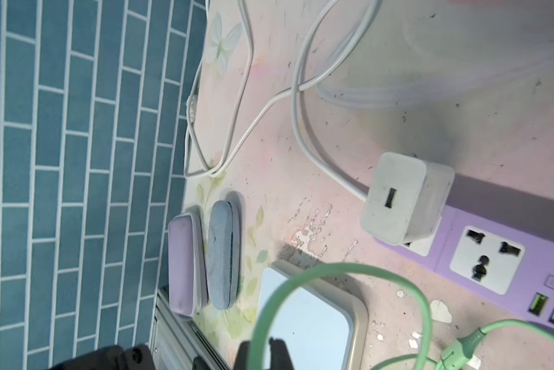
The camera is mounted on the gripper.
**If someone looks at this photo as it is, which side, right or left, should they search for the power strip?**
right

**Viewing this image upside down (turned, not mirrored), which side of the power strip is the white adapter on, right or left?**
right

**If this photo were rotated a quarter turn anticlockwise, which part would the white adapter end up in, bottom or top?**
top

